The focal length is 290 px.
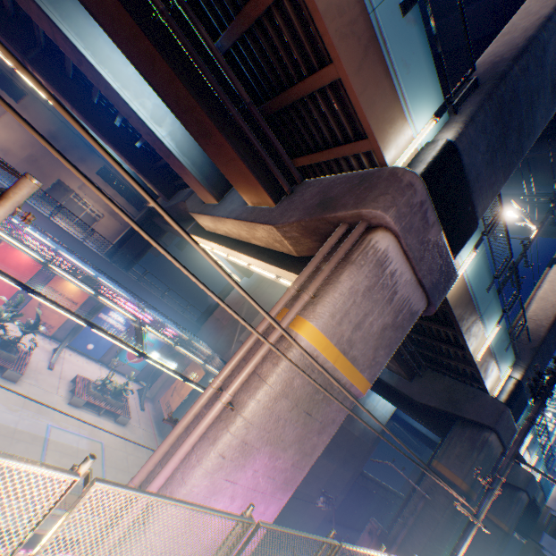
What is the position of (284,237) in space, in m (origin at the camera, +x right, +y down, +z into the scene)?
(0.22, -1.27, 8.95)

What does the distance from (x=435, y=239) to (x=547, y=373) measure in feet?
19.2

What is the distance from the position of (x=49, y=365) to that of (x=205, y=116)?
1988 cm

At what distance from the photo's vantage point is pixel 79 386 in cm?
1807

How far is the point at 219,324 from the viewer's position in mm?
26630

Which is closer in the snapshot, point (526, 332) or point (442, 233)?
point (442, 233)

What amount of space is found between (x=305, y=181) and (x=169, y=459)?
8.24 metres

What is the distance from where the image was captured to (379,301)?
6873 mm

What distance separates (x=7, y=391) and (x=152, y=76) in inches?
656

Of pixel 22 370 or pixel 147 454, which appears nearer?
pixel 22 370

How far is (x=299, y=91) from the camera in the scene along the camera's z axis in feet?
22.6

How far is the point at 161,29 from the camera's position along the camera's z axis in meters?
6.85

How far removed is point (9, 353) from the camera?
50.9ft

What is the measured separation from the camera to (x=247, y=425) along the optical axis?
5700 mm

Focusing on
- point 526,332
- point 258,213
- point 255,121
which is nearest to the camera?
point 255,121

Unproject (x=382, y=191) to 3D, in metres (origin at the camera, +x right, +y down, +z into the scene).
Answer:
(2.37, -1.96, 6.51)

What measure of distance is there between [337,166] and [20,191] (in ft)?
24.8

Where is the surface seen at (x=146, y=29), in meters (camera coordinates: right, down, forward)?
(-3.07, -5.81, 6.70)

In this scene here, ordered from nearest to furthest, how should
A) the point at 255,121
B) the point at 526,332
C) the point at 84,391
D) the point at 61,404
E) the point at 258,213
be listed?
the point at 255,121 → the point at 258,213 → the point at 526,332 → the point at 61,404 → the point at 84,391

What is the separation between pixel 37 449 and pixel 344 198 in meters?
16.9

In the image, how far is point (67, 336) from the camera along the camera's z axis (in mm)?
20965

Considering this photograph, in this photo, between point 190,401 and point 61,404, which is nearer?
point 61,404

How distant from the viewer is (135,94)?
1128 cm
